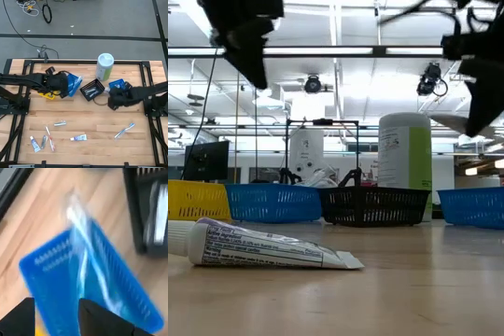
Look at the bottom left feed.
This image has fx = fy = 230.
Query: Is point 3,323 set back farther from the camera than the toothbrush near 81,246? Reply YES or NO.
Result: NO
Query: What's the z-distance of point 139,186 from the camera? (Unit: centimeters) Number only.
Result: 36.5
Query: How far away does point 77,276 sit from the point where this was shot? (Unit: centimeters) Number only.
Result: 29.3
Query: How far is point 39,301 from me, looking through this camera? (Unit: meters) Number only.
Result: 0.280
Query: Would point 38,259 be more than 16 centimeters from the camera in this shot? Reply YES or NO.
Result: YES
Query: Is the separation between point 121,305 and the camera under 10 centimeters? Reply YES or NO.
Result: NO
